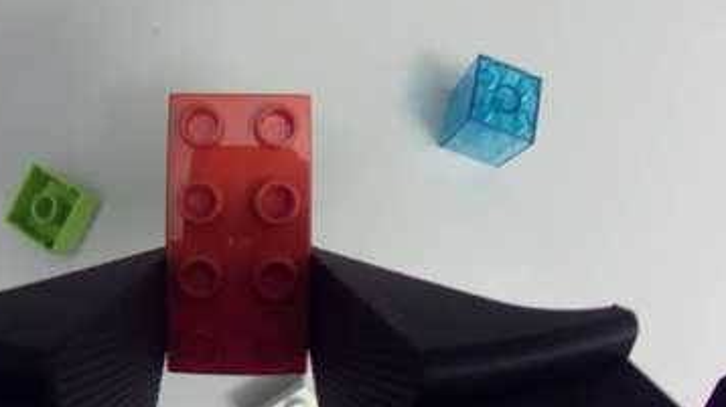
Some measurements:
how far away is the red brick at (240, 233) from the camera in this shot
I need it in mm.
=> 94
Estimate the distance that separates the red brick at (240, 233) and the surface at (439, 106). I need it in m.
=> 0.147
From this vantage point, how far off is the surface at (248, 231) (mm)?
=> 95
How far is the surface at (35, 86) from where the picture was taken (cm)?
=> 19.1
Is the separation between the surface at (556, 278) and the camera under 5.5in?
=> no
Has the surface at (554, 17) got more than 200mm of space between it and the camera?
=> yes
